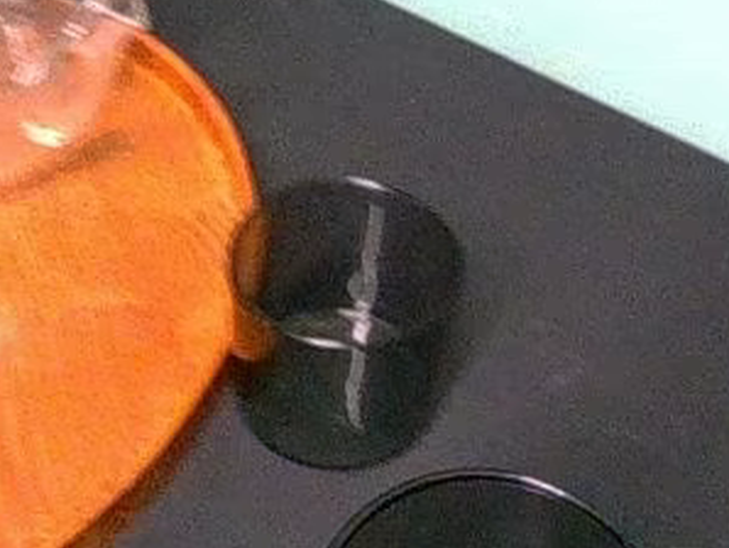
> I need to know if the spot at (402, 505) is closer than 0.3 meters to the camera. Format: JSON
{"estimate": true}
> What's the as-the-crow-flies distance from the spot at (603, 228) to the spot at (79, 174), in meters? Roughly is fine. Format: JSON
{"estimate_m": 0.20}
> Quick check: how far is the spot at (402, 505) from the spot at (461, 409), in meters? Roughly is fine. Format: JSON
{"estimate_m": 0.11}
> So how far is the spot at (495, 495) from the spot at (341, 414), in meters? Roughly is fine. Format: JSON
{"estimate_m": 0.08}
